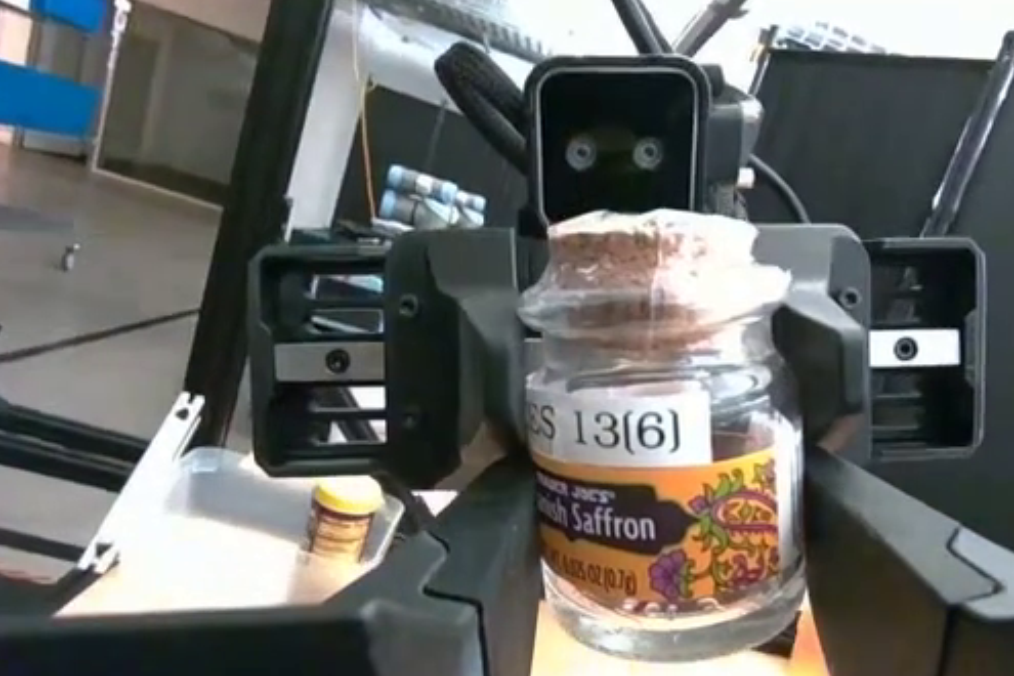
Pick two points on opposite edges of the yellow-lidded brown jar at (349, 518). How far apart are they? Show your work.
Physical span ≈ 4.5 cm
Opposite edges: (311, 512), (374, 522)
Span in the image = √((374 − 311)² + (522 − 512)²) = 64 px
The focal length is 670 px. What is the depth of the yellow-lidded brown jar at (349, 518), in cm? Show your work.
Depth = focal length × physical span / span in the image = 670 × 4.5 / 64 = 47.1 cm
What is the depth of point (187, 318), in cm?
365.3
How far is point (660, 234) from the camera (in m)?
0.086
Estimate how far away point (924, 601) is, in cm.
6.5
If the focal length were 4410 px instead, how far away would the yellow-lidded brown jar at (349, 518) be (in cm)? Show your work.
Depth = focal length × physical span / span in the image = 4410 × 4.5 / 64 = 310.1 cm
